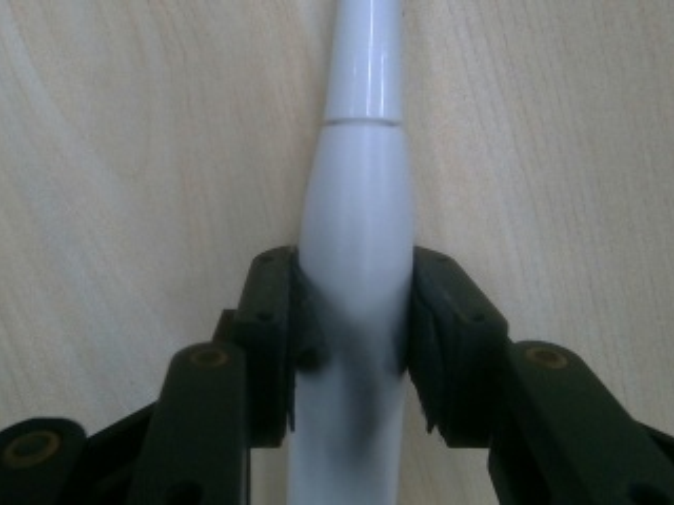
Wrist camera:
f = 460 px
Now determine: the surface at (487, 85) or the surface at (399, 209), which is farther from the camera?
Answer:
surface at (487, 85)
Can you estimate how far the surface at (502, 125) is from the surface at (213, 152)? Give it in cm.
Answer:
6.6
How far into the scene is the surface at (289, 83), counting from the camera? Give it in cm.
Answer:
10.3
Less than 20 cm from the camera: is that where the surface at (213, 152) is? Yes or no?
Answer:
yes
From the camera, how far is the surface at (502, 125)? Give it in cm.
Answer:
10.7
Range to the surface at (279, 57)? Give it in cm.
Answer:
10.1
